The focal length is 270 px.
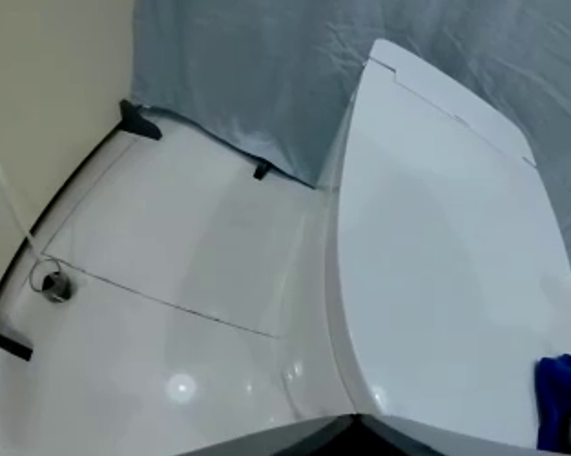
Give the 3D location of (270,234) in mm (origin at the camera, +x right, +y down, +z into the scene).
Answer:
(-41, 17, 790)

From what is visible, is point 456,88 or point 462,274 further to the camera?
point 456,88

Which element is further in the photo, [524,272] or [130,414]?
[130,414]

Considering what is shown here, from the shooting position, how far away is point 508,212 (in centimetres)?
28.9

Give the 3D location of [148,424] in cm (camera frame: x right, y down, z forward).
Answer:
(-29.7, 37.3, 46.9)

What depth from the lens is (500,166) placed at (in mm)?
352

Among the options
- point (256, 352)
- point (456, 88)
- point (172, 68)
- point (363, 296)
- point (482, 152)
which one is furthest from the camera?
point (172, 68)

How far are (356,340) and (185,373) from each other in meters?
0.513

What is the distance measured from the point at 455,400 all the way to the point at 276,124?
32.18 inches

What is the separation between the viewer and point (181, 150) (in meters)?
0.897

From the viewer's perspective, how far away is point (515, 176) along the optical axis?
0.356 metres

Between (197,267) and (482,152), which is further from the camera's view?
(197,267)

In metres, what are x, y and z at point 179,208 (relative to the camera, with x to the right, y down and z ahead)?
(-0.290, -0.055, 0.774)

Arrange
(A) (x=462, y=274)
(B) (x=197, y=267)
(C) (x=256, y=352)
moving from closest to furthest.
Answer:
(A) (x=462, y=274) → (C) (x=256, y=352) → (B) (x=197, y=267)

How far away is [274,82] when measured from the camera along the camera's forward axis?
2.431 ft

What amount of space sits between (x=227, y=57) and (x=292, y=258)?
585 millimetres

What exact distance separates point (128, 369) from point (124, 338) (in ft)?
0.218

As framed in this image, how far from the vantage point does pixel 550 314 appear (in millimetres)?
214

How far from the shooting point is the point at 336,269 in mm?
191

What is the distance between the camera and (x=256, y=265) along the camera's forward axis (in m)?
0.724

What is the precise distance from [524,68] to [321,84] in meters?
0.500

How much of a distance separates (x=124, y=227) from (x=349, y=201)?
0.674 m

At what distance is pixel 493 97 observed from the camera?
1.742 ft
